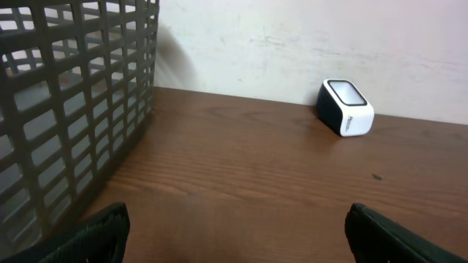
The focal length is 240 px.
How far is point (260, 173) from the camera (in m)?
0.38
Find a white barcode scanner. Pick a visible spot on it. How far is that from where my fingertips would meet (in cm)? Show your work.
Where the fingertips would meet: pixel (233, 215), depth ≈ 9.5 cm
White barcode scanner: pixel (345, 107), depth ≈ 48.4 cm
Forward = object depth − fingertip depth = 48.4 − 9.5 = 38.9 cm
Right of the fingertips ≈ 22.5 cm
Down from the fingertips ≈ -8.4 cm
Distance = √(forward² + right² + down²) = √(38.9² + 22.5² + (-8.4)²) = 45.7 cm
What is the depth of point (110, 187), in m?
0.31
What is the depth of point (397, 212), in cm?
34.1
